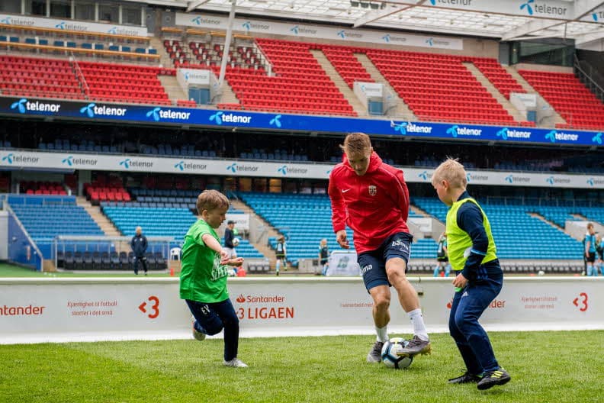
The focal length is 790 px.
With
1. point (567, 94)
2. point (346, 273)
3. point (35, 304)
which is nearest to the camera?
point (35, 304)

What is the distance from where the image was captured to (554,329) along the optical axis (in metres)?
11.5

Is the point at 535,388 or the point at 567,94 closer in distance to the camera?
the point at 535,388

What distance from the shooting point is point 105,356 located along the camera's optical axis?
8.08 m

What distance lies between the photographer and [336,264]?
28.4 meters

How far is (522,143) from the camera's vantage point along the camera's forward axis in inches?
1741

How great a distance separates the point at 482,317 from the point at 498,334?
0.95 meters

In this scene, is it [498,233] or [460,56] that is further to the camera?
[460,56]

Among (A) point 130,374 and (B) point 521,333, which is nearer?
(A) point 130,374

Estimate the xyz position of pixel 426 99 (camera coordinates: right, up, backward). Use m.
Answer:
(6.93, 5.66, -43.91)

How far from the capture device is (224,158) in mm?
38375

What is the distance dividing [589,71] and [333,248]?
24813 mm

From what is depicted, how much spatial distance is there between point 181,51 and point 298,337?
113ft

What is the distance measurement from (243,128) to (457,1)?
1145cm

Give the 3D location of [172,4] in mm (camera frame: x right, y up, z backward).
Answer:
(-6843, 10396, -41812)

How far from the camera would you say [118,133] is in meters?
38.1

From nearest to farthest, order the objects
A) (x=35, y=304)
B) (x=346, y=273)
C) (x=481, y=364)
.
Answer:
(x=481, y=364), (x=35, y=304), (x=346, y=273)

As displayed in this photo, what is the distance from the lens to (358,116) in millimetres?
40188

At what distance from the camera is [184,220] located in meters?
34.8

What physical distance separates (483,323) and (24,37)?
3421 centimetres

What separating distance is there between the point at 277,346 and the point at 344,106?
107ft

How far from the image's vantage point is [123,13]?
4231 cm

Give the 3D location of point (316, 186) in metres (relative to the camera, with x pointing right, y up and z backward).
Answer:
(0.79, 0.79, -41.88)
